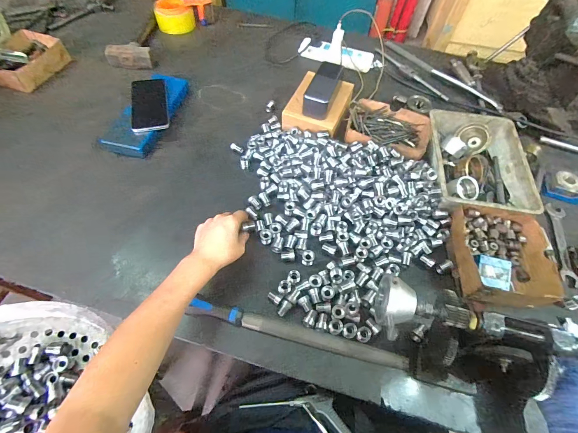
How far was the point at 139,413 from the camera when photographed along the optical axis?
1.384 feet

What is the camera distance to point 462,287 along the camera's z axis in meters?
0.491

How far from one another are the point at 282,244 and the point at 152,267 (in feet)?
0.737

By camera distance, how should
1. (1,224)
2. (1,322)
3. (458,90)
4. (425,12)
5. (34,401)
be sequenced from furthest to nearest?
1. (425,12)
2. (458,90)
3. (1,224)
4. (1,322)
5. (34,401)

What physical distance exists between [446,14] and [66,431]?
2375mm

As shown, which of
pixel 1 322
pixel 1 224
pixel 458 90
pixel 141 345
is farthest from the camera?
pixel 458 90

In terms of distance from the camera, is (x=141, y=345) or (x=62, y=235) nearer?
(x=141, y=345)

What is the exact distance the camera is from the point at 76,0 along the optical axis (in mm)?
948

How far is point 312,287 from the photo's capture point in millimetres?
461

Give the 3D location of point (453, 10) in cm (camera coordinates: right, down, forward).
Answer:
(97.2, -121.3, 171.3)

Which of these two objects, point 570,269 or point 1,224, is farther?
point 1,224

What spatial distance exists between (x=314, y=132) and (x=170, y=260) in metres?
0.387

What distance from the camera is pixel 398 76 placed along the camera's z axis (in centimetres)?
81.6

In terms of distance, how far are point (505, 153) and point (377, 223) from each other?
1.104ft

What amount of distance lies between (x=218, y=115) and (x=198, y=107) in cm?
5.1

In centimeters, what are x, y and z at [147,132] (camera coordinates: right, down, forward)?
(-30.1, -17.9, 61.8)

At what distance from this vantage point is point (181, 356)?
951 millimetres

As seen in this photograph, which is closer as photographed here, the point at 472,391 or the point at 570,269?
the point at 472,391

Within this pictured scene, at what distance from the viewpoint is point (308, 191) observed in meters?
0.560

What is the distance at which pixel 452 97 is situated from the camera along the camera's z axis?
80.3cm

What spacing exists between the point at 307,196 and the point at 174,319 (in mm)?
314

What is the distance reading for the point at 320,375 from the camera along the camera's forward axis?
0.419 metres

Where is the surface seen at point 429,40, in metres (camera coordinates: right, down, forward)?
(0.969, -1.219, 2.007)
